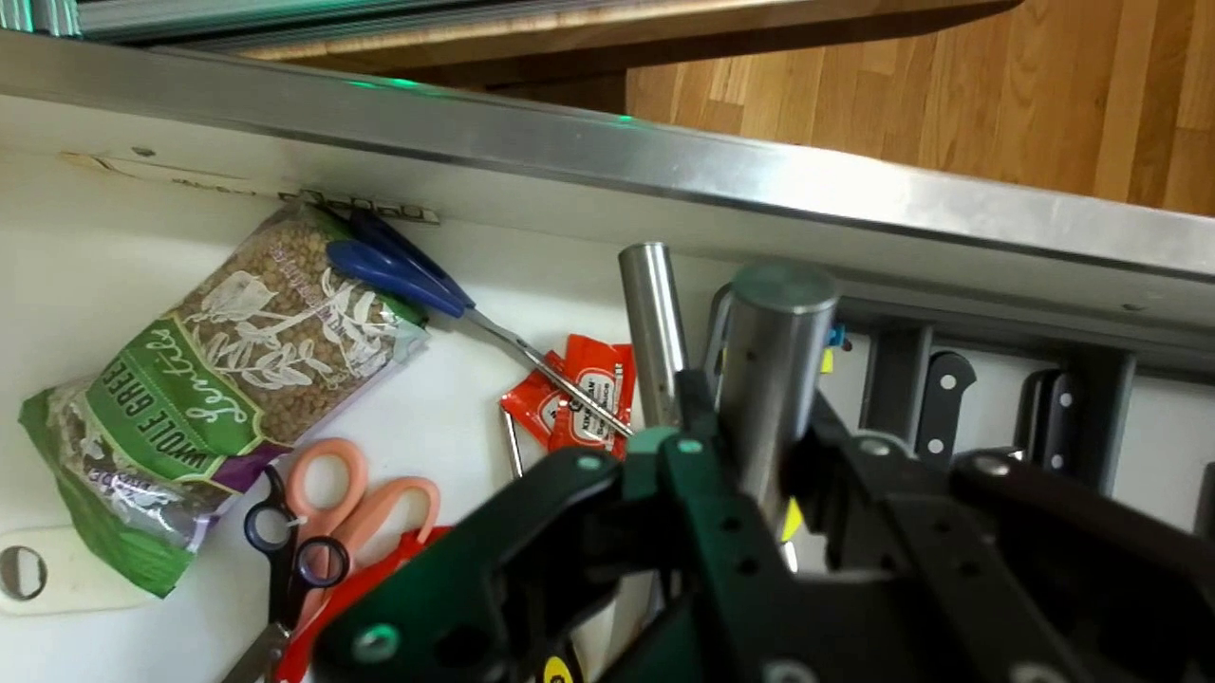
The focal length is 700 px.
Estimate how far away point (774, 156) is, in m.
0.23
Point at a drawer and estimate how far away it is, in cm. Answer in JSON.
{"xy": [364, 140], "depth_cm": 23.4}
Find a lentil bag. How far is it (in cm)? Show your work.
Pixel: (158, 434)
Edge pixels: (72, 518), (348, 280)
Size in pixels = sqrt((348 - 72)^2 + (518 - 280)^2) = 364 px
Actual size ≈ 19.4 cm
Distance from the camera = focal length * actual size / size in pixels = 700 * 19.4 / 364 = 37.3 cm
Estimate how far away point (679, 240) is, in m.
0.34
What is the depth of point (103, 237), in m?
0.39
